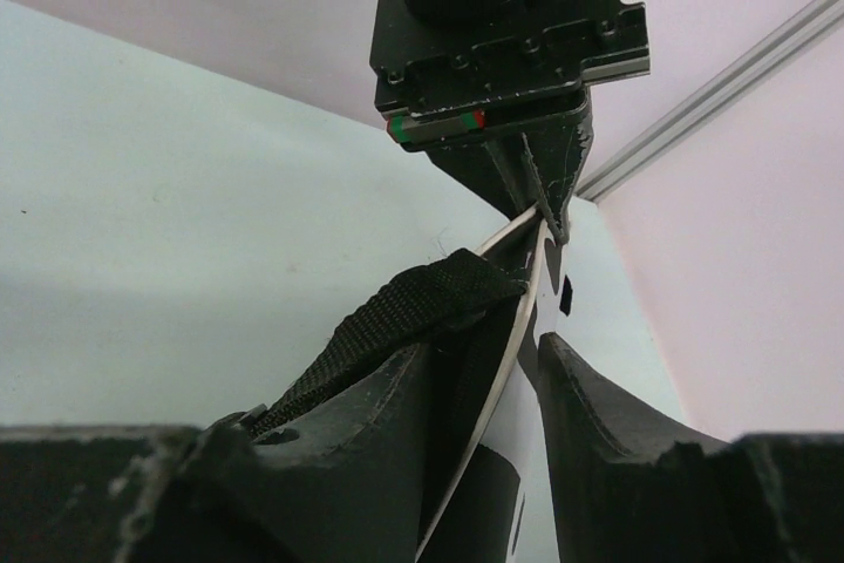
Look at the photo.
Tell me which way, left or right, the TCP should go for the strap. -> Going by the photo, left.
